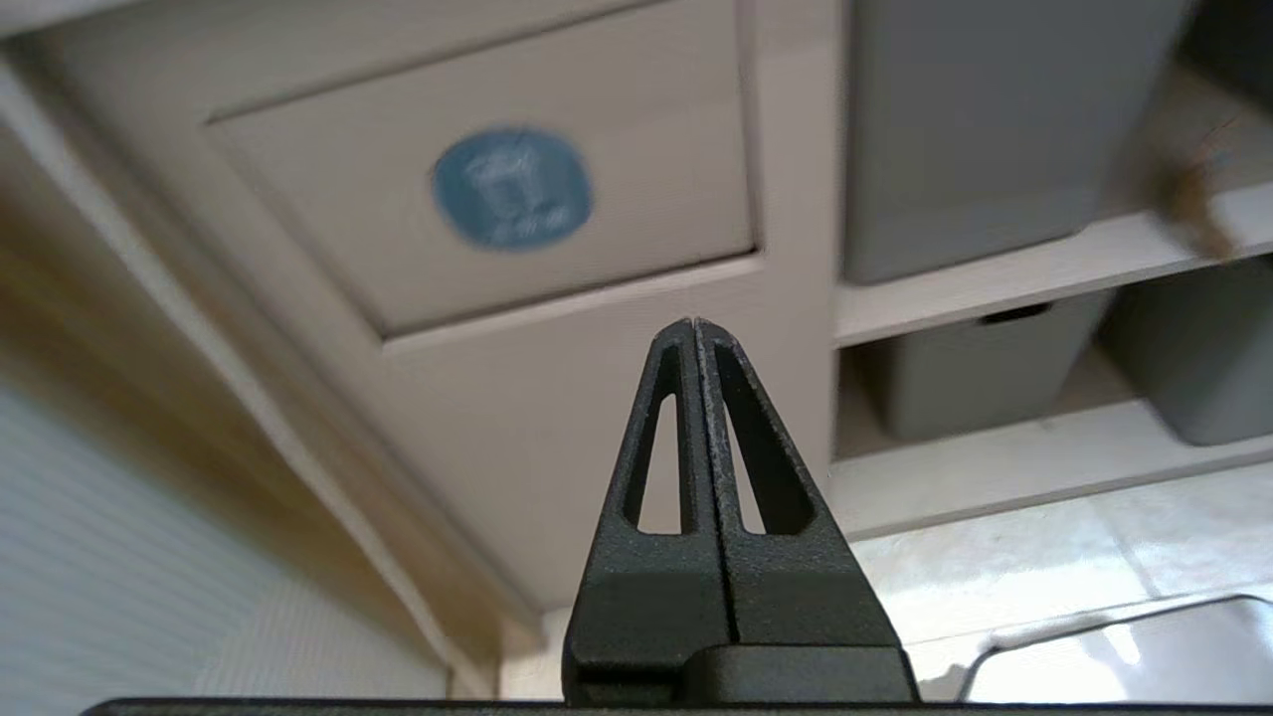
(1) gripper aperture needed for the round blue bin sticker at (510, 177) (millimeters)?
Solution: Around 96 mm, I'd say.
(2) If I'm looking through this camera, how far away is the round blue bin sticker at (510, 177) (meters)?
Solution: Depth: 0.40 m.
